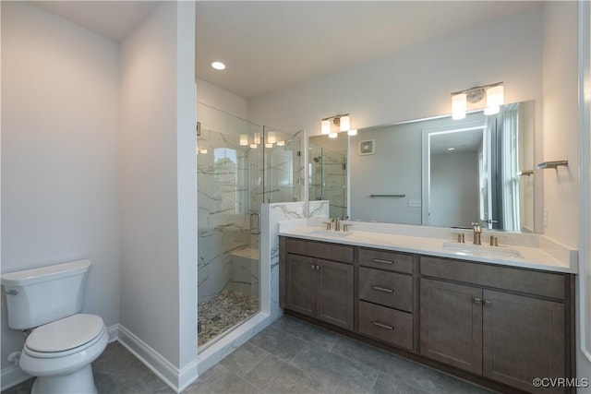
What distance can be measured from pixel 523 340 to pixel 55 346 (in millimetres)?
2646

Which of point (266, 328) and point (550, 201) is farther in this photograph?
point (266, 328)

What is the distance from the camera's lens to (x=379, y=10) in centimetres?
177

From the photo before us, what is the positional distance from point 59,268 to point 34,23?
1750 mm

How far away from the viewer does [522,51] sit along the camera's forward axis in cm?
180

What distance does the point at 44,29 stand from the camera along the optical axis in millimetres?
1691

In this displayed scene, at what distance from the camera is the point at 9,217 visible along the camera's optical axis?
5.10 ft

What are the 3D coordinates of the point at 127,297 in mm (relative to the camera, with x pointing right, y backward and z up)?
(-1414, -1963, -849)

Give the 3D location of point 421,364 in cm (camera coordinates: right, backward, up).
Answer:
(95, -175, -125)

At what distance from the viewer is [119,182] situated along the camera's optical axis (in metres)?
2.05

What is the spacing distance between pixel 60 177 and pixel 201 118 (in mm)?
1264

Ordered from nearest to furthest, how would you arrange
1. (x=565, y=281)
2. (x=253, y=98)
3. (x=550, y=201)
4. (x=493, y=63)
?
1. (x=565, y=281)
2. (x=550, y=201)
3. (x=493, y=63)
4. (x=253, y=98)

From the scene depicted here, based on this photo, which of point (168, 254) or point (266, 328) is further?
point (266, 328)

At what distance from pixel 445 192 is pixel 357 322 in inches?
54.5

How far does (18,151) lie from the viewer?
158 centimetres

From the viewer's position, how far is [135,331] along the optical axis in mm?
1883

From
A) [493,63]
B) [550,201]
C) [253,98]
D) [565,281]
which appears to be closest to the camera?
[565,281]

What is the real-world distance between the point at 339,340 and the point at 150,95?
8.18 feet

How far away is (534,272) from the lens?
1339mm

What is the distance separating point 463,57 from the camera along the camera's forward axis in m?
2.01

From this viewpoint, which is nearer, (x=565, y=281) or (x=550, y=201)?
(x=565, y=281)

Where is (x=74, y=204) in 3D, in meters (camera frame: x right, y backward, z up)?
(-1.73, -1.83, -0.06)

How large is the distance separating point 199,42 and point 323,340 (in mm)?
2919
